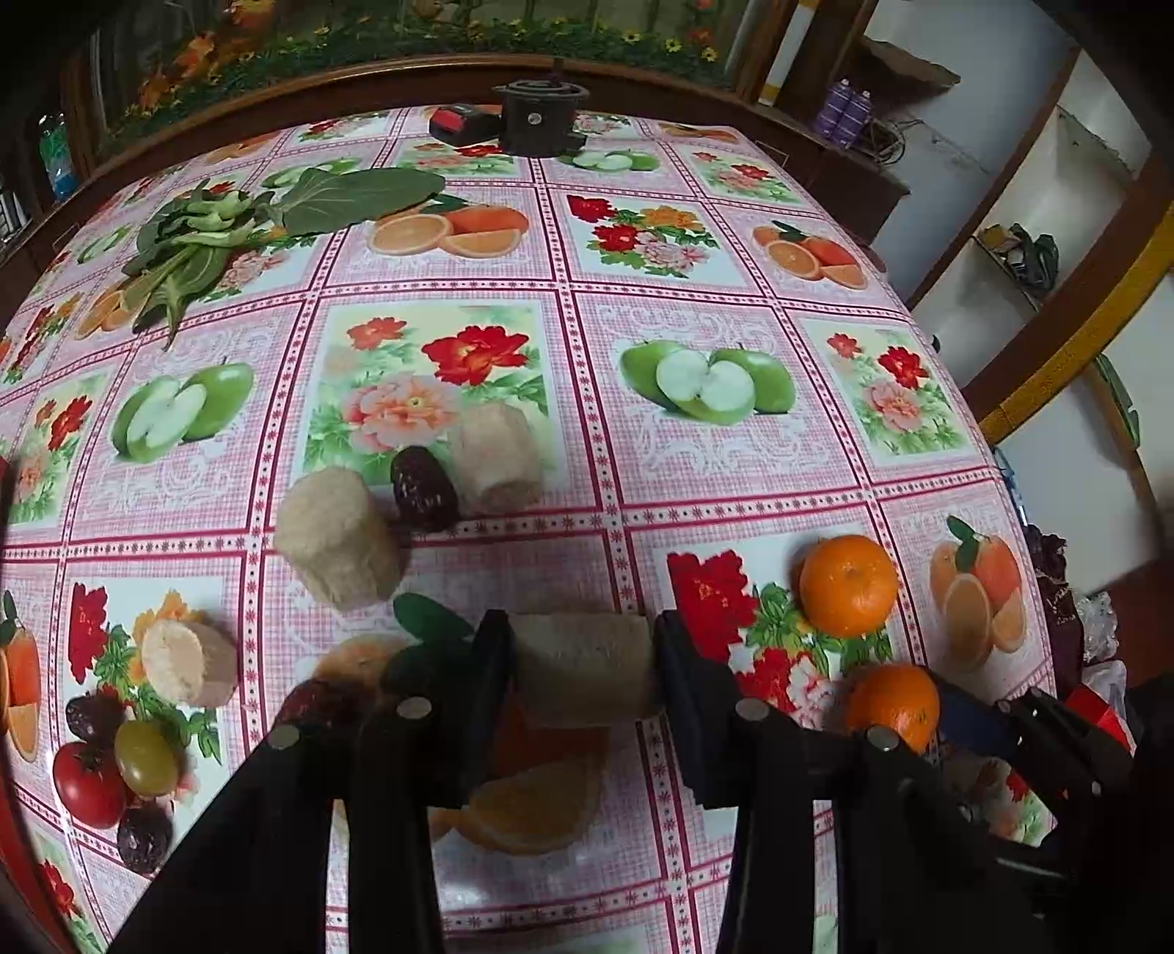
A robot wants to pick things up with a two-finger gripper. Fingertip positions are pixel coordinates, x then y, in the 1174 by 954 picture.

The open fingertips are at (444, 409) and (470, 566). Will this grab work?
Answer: Yes

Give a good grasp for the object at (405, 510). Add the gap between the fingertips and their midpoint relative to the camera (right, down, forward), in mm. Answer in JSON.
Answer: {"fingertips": [[446, 416], [486, 553]], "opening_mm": 51, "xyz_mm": [-37, -8, 137]}

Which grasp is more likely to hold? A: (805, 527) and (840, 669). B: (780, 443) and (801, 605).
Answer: A

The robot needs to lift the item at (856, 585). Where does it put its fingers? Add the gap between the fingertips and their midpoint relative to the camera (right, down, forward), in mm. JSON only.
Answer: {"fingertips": [[799, 523], [853, 669]], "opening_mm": 58, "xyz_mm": [89, 32, 142]}

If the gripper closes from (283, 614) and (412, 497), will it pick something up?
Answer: Yes

